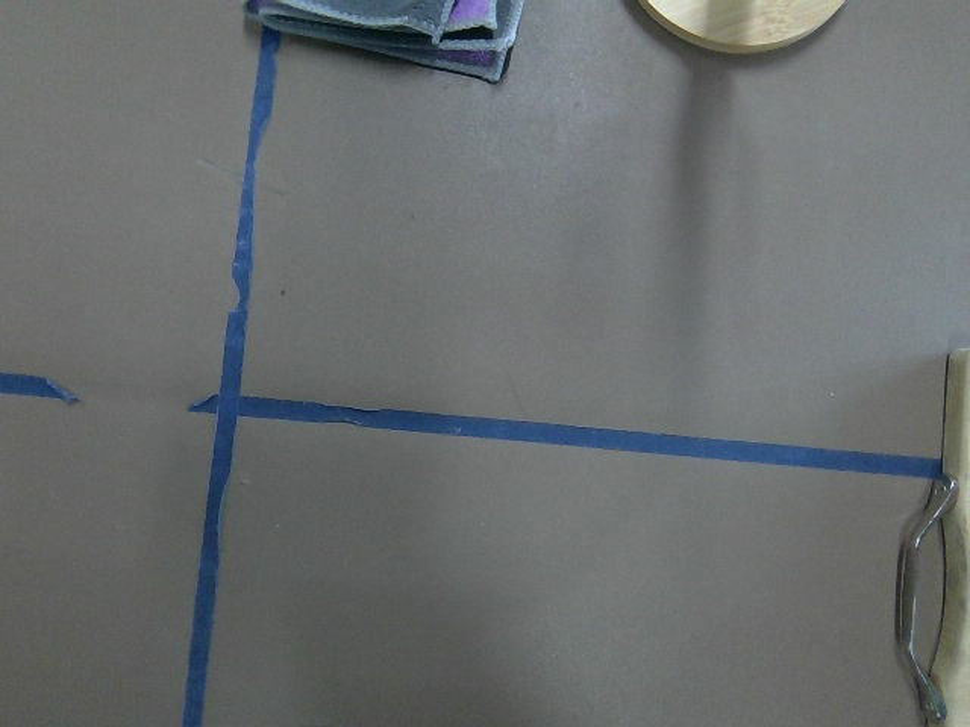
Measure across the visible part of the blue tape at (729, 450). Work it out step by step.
True span ≈ 34.8 cm
Edges: (238, 405), (940, 469)
Span in pixels = sqrt((940 - 238)^2 + (469 - 405)^2) = 705 px
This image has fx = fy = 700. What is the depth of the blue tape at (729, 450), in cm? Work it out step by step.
Depth = focal length * true span / span in pixels = 700 * 34.8 / 705 = 34.6 cm
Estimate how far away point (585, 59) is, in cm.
35.2
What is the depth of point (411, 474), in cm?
34.4
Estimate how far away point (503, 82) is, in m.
0.351
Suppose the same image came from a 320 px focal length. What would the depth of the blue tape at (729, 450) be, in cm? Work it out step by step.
Depth = focal length * true span / span in pixels = 320 * 34.8 / 705 = 15.8 cm
